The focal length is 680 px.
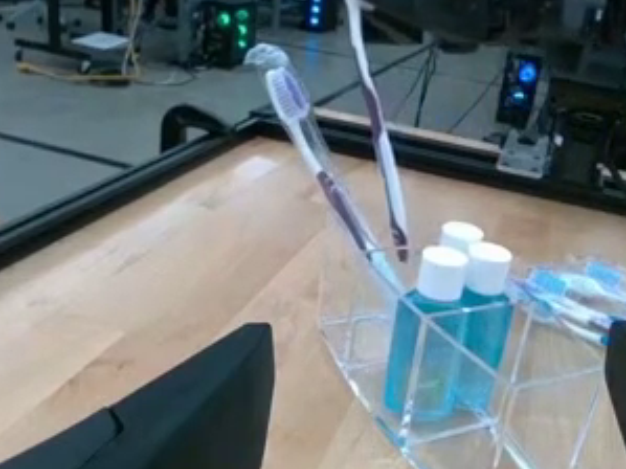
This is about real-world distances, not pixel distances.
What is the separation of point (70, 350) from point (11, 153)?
98.35 inches

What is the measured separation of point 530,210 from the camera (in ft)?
2.15

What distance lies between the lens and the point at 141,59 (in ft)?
13.36

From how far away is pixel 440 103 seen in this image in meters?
2.99

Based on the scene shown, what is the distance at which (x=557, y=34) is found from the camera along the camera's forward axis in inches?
13.70

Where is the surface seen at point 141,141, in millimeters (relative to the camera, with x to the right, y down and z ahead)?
(-700, -385, 2865)

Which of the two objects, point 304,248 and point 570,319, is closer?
point 570,319

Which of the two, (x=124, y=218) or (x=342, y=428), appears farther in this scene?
(x=124, y=218)

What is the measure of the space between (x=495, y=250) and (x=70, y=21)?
4.31 m

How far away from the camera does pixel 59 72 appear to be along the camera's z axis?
146.40 inches

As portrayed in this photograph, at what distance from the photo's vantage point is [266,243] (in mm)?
522

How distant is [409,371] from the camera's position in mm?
337

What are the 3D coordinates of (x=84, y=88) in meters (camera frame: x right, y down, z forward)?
(-1.128, -0.727, 3.481)

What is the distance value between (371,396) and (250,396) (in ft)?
0.93

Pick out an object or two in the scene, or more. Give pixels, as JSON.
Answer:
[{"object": "toothbrush", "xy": [310, 158]}, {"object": "small clear cup", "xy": [478, 440]}]

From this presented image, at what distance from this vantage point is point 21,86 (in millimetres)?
3412

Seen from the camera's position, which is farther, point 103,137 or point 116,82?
point 116,82

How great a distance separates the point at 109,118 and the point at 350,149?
8.391ft
